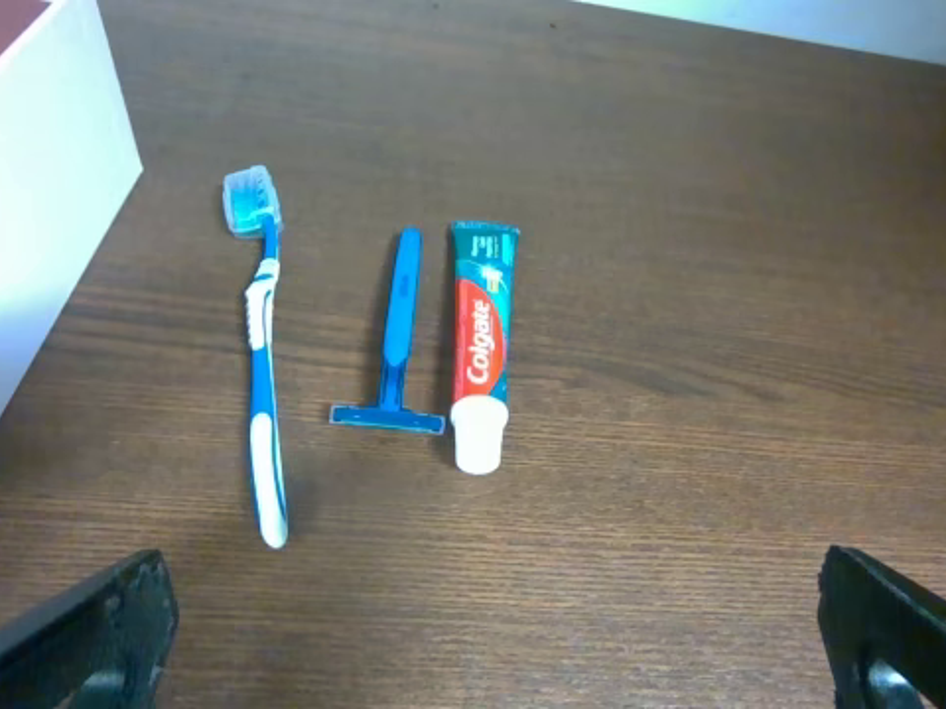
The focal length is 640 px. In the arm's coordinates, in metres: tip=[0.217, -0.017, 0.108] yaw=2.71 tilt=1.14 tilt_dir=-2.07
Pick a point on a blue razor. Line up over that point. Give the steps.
Blue razor: pixel (389, 414)
Spot straight below the gripper: below the picture
Offset right in the picture ≈ -0.018 m
Offset up in the picture ≈ 0.109 m
Picture right, in the arm's axes = (cos(yaw), sin(yaw)) = (cos(2.71), sin(2.71)) = (-0.908, 0.418)
Picture up, in the arm's axes = (-sin(yaw), cos(yaw)) = (-0.418, -0.908)
Move = offset right · picture right + offset up · picture up = -0.018 · (-0.908, 0.418) + 0.109 · (-0.418, -0.908) = (-0.029, -0.106) m
Target = tip + move = (0.217, -0.017) + (-0.029, -0.106) = (0.188, -0.123) m
Length of the move = √((-0.029)² + (-0.106)²) = 0.110 m
Lined up before the move (within 0.02 m)? 0.110 ≥ 0.02, so no
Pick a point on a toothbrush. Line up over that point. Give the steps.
Toothbrush: pixel (253, 207)
Spot straight below the gripper: below the picture
Offset right in the picture ≈ -0.095 m
Offset up in the picture ≈ 0.213 m
Picture right, in the arm's axes = (cos(yaw), sin(yaw)) = (cos(2.71), sin(2.71)) = (-0.908, 0.418)
Picture up, in the arm's axes = (-sin(yaw), cos(yaw)) = (-0.418, -0.908)
Move = offset right · picture right + offset up · picture up = -0.095 · (-0.908, 0.418) + 0.213 · (-0.418, -0.908) = (-0.003, -0.233) m
Target = tip + move = (0.217, -0.017) + (-0.003, -0.233) = (0.214, -0.250) m
Length of the move = √((-0.003)² + (-0.233)²) = 0.233 m
Lined up before the move (within 0.02 m)? 0.233 ≥ 0.02, so no
